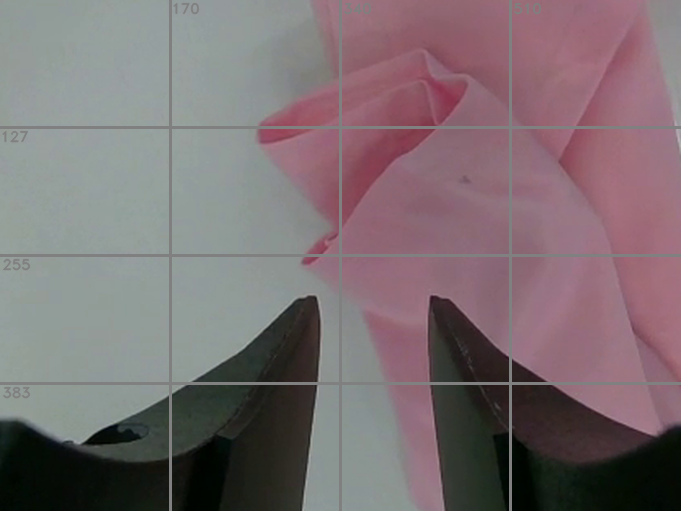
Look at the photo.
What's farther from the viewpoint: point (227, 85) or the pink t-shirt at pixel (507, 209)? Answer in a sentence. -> My answer is point (227, 85).
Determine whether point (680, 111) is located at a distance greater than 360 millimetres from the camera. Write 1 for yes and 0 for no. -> 0
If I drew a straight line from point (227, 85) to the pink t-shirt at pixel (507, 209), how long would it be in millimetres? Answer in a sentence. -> It's about 151 millimetres.
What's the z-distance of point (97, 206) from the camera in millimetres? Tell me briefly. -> About 353 millimetres from the camera.
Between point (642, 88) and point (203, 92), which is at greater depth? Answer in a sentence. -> Point (203, 92) is further.
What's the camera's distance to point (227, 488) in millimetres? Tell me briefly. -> Roughly 72 millimetres.
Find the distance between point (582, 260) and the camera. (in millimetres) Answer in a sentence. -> The depth is 236 millimetres.
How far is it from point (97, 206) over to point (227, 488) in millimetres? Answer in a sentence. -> My estimate is 310 millimetres.
